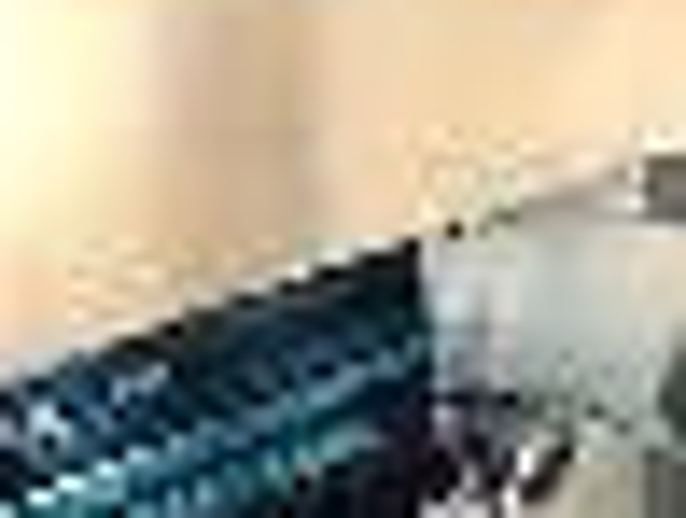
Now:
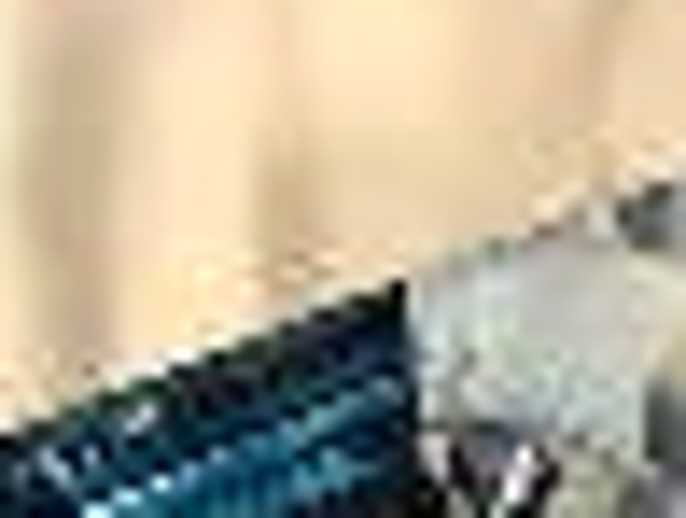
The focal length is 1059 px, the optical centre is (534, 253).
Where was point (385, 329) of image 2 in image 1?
[395, 291]
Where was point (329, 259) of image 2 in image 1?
[341, 224]
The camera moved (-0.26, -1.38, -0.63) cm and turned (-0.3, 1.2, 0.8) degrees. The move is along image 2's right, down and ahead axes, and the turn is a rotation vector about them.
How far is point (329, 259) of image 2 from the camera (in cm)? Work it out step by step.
Same point in image 1: (341, 224)
Lens distortion: small
Without the rotation = (341, 224) rotated by (0.3, -1.2, -0.8) degrees = (318, 221)
Shift in y = 221 − 259 = -38 px
Pixels from centre = 221 − 253 = -32 px
Depth = (focal length × move down − pixels from centre × move ahead) / shift = (1059 × (-1.38) − (-32) × (-0.63)) / (-38) = (-1461.42 − 20.16) / (-38) = -1481.58 / (-38) = 39.0 cm
